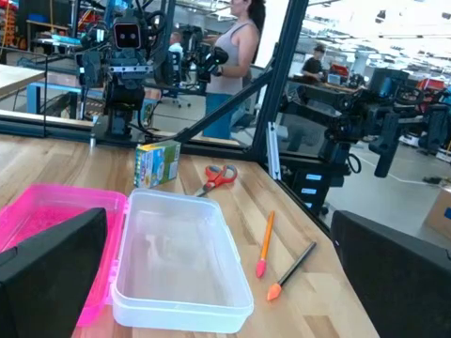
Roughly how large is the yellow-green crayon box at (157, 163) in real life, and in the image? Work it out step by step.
Real size: about 7.6 cm
Endpoints: (157, 143), (157, 184)
Size in pixels = 184 - 143 = 41 px
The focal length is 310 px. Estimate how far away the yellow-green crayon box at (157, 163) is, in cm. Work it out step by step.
Depth = focal length * real size / size in pixels = 310 * 7.6 / 41 = 57.5 cm
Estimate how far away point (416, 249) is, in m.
0.07
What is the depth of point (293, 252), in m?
0.44
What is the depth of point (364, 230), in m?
0.09
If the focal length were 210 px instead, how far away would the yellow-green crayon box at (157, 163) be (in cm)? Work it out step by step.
Depth = focal length * real size / size in pixels = 210 * 7.6 / 41 = 38.9 cm
